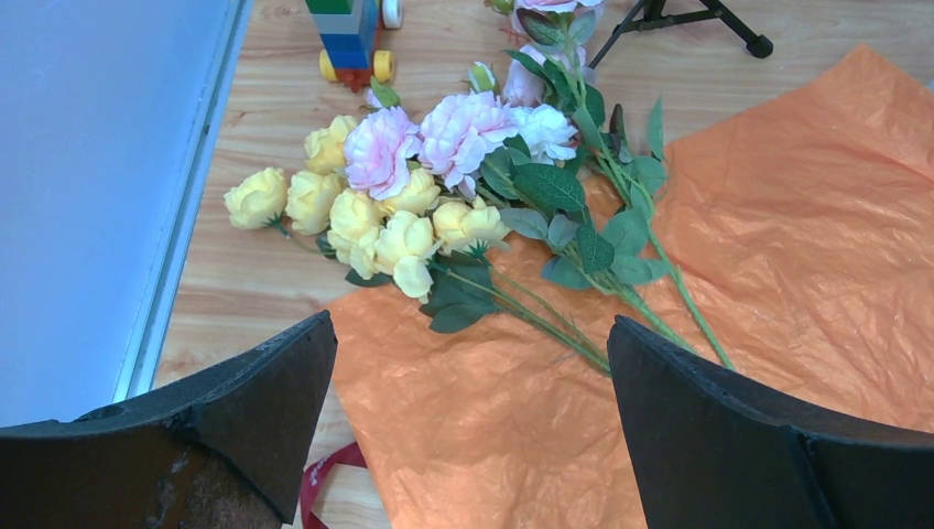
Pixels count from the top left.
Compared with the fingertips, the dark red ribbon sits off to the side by 8.8 cm to the left.
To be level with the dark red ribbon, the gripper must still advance 2.6 cm.
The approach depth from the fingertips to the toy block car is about 31.1 cm.
